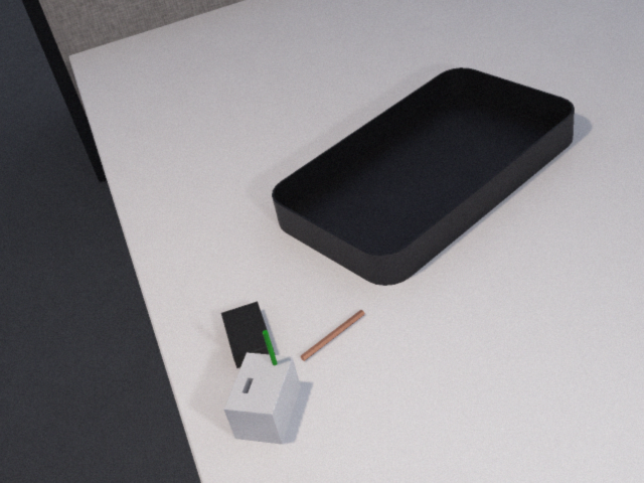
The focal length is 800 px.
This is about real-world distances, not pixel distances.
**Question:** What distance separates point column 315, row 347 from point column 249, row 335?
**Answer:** 6.6 cm

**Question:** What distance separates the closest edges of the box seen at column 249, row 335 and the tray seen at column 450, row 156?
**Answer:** 9.9 cm

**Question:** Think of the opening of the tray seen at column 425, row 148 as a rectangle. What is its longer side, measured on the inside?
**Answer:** 33.7 cm

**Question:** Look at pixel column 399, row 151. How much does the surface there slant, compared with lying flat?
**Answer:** 0 degrees

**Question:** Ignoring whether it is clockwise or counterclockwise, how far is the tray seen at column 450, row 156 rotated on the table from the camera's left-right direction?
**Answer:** 43 degrees

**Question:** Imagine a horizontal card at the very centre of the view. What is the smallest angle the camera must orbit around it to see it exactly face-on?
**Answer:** 50 degrees

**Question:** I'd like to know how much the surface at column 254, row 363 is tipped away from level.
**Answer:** 0 degrees

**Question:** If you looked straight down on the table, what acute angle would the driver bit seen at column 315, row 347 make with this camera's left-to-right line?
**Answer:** 41 degrees

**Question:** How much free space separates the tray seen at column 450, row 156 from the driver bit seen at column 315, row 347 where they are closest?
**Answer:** 4.1 cm

